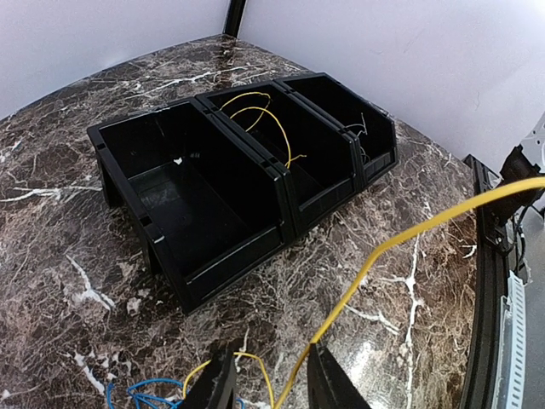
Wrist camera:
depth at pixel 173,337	21 cm
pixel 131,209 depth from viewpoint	19 cm
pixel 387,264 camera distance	31 cm
